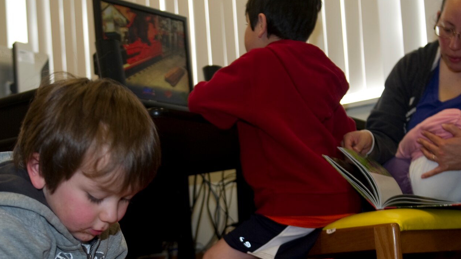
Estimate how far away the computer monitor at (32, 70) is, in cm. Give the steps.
Endpoints: (20, 42), (20, 92)
Real size ≈ 18.0 cm
Size in the image = 92 - 42 = 50 px
Focal length ≈ 650 px
Distance = focal length · real size / size in the image = 650 · 18.0 / 50 = 234.0 cm
